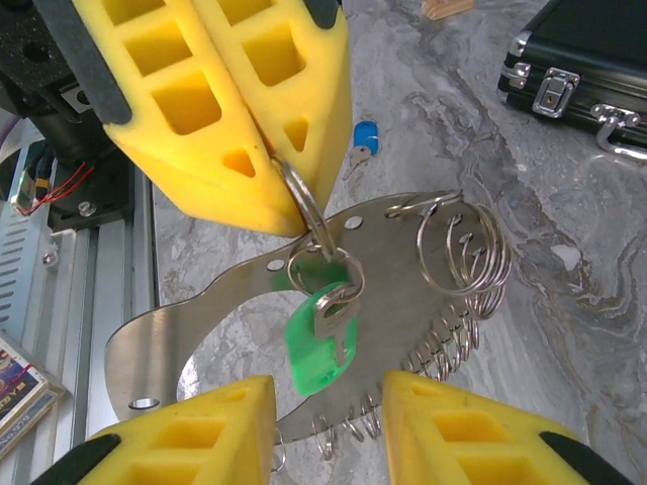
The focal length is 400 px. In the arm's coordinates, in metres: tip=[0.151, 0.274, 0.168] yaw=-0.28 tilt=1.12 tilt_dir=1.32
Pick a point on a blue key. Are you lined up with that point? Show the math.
Blue key: at (364, 134)
Going straight down, the gripper lands at: (345, 483)
Gap right in the picture: about 0.031 m
Gap up in the picture: about 0.280 m
Picture right, in the arm's axes = (cos(yaw), sin(yaw)) = (cos(-0.28), sin(-0.28)) = (0.961, -0.276)
Picture up, in the arm's axes = (-sin(yaw), cos(yaw)) = (0.276, 0.961)
Move = gap right * picture right + gap up * picture up = 0.031 * (0.961, -0.276) + 0.280 * (0.276, 0.961) = (0.107, 0.261) m
Target = tip + move = (0.151, 0.274) + (0.107, 0.261) = (0.258, 0.535) m
Distance to move = sqrt(0.107^2 + 0.261^2) = 0.282 m
Lined up (within 0.02 m)? 0.282 >= 0.02, so no
